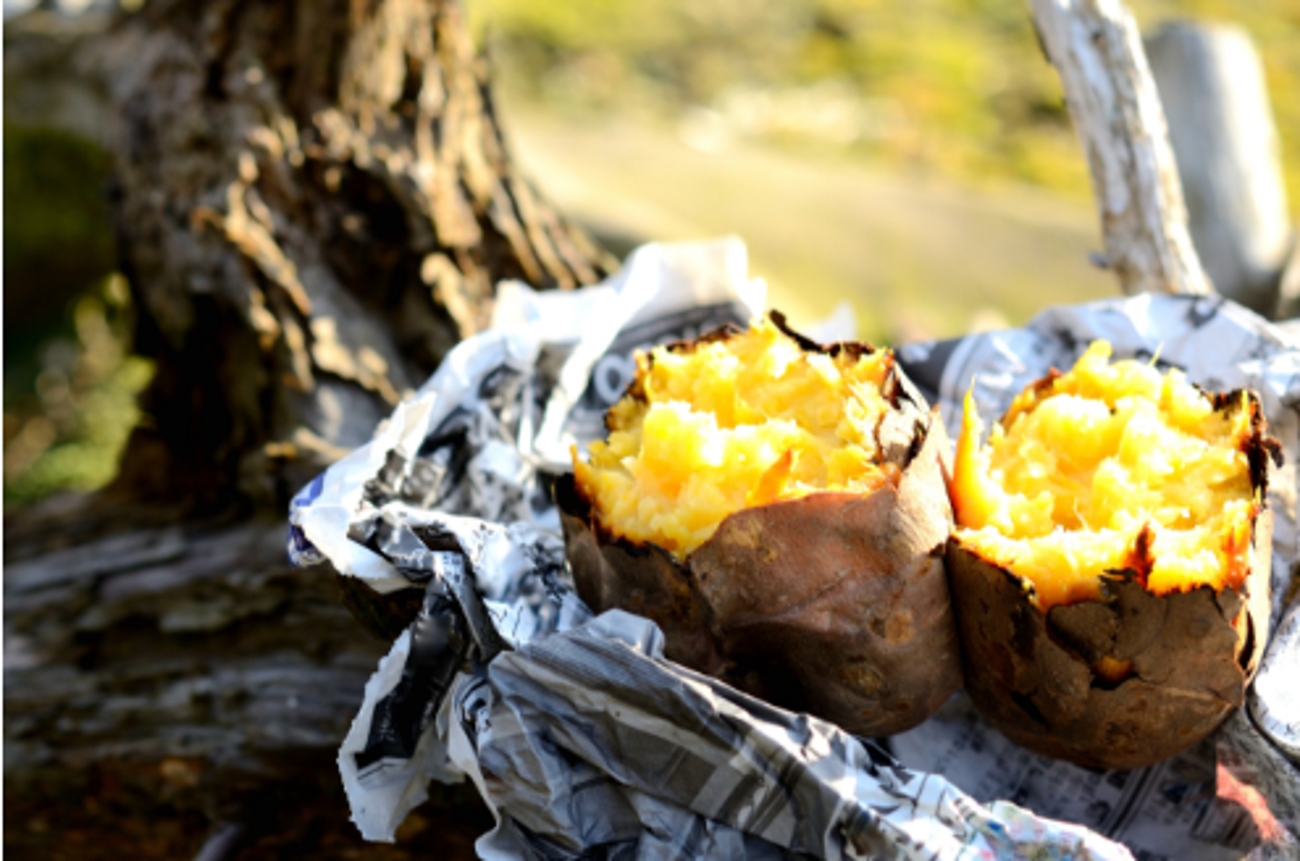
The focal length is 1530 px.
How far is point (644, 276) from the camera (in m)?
0.399
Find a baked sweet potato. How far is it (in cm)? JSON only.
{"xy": [1112, 563], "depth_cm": 29.4}
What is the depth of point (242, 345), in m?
0.441
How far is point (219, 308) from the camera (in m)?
0.440
